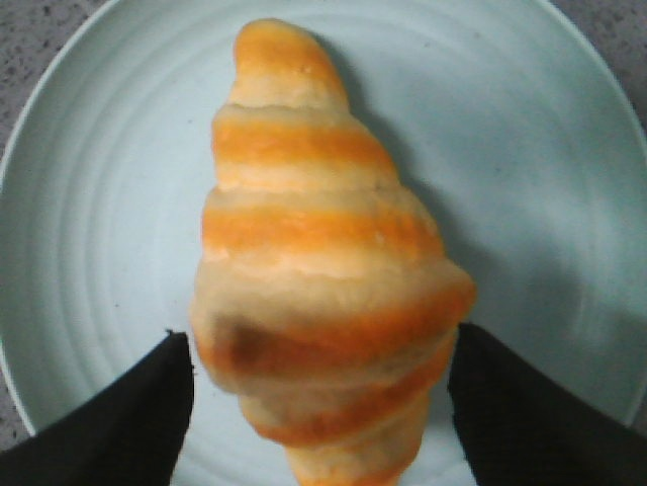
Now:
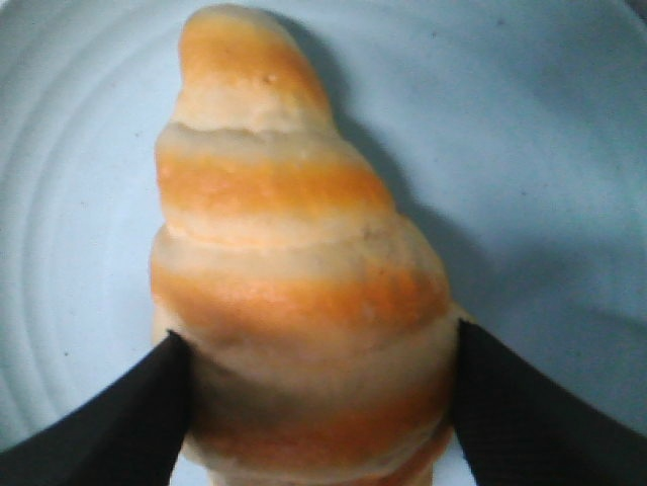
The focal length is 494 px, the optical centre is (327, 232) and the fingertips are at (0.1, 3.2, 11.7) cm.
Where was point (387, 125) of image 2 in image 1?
[391, 115]
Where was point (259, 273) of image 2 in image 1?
[298, 207]
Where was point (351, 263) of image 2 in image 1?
[367, 203]
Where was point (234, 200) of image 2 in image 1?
[279, 153]
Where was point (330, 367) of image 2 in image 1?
[349, 279]
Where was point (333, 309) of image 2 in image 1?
[353, 234]
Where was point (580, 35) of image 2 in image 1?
[536, 43]
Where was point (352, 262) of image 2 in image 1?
[367, 203]
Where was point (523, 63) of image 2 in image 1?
[495, 66]
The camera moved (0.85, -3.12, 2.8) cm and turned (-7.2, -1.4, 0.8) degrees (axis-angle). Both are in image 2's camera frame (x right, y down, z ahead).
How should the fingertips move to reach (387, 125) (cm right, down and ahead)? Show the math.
In image 1: (391, 115)
Lens distortion: small
Corrected for the turn = (391, 115) rotated by (7.2, 1.4, -0.8) degrees = (404, 45)
Parallax in y = 45 − 125 = -80 px
Pixels from centre = 45 − 232 = -187 px
Depth = (focal length × move down − pixels from centre × move ahead) / parallax = (494 × (-3.12) − (-187) × 2.8) / (-80) = (-1541.28 − (-523.6)) / (-80) = -1017.68 / (-80) = 12.7 cm
Right of the camera = (x − centre x) × depth / focal length = (387 − 327) × 12.7 / 494 = 1.5 cm
Down from the camera = (y − centre y) × depth / focal length = (125 − 232) × 12.7 / 494 = -2.8 cm
From the fingertips = (right, down, depth) − fingertips = (1.5, -2.8, 12.7) − (0.1, 3.2, 11.7) = (1.4, -6.0, 1.0) cm
If I closed now, would that point be between the fingertips? no
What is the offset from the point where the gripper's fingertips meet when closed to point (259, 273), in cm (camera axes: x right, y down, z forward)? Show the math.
In image 1: (298, 207)
Lens distortion: small
Corrected for the turn = (298, 207) rotated by (7.2, 1.4, -0.8) degrees = (309, 144)
Parallax in y = 144 − 273 = -129 px
Pixels from centre = 144 − 232 = -88 px
Depth = (focal length × move down − pixels from centre × move ahead) / parallax = (494 × (-3.12) − (-88) × 2.8) / (-129) = (-1541.28 − (-246.4)) / (-129) = -1294.88 / (-129) = 10.0 cm
Right of the camera = (x − centre x) × depth / focal length = (259 − 327) × 10.0 / 494 = -1.4 cm
Down from the camera = (y − centre y) × depth / focal length = (273 − 232) × 10.0 / 494 = 0.8 cm
From the fingertips = (right, down, depth) − fingertips = (-1.4, 0.8, 10.0) − (0.1, 3.2, 11.7) = (-1.5, -2.4, -1.7) cm
If I closed now, would that point be between the fingertips? no
